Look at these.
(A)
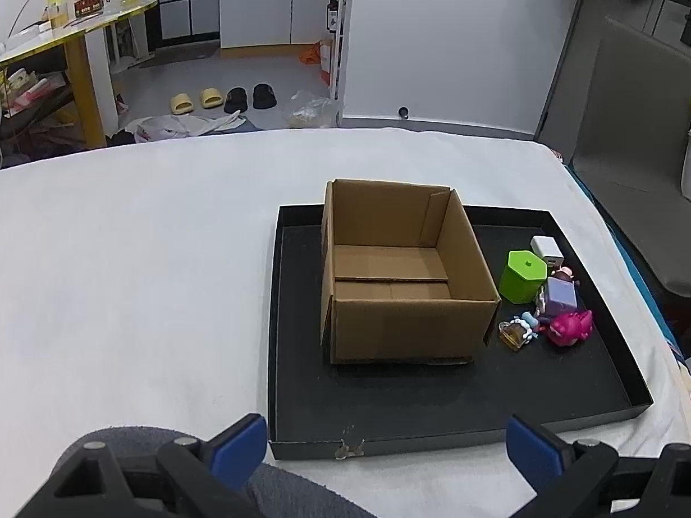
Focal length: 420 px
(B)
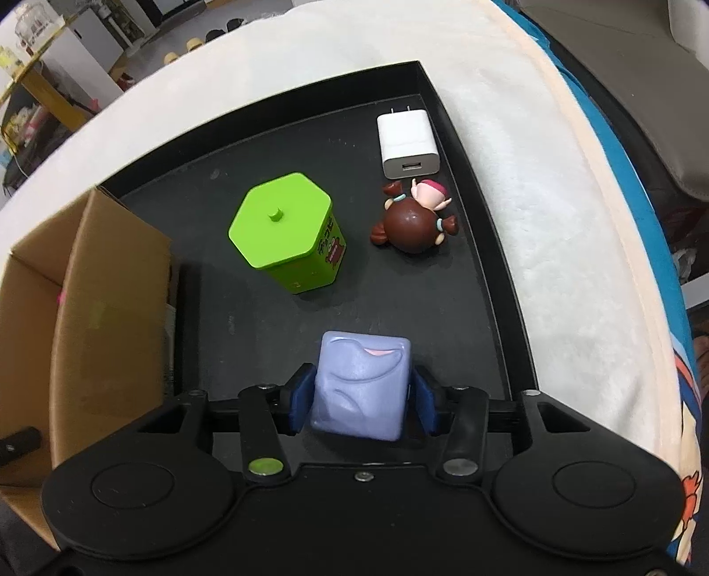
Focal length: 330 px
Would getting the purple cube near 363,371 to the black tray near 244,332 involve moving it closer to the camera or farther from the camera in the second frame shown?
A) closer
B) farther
B
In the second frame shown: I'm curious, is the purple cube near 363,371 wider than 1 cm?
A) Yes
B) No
A
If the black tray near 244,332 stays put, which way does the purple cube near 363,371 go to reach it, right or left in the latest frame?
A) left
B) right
A
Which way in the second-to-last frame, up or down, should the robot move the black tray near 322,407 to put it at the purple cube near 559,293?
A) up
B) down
A
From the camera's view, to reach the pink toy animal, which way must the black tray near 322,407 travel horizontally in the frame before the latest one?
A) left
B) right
B
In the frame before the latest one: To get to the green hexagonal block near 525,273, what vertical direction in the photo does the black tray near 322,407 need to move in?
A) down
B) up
B
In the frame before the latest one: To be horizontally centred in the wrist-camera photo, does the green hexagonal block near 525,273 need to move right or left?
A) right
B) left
B
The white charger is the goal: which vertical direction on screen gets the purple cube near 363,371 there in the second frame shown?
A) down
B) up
B
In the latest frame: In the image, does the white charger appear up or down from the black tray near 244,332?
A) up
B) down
A
